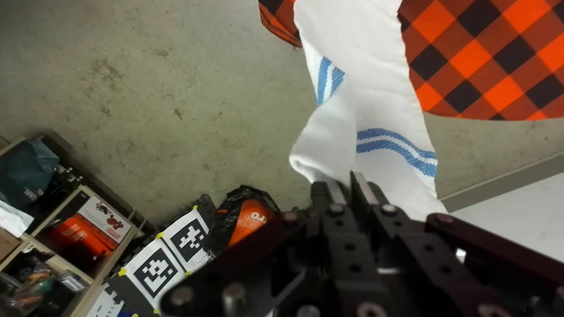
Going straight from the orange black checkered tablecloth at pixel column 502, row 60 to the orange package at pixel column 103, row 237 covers 172.6 cm.
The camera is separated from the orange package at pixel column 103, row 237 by 159.1 cm.
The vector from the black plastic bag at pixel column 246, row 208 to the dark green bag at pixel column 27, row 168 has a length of 97.2 cm.
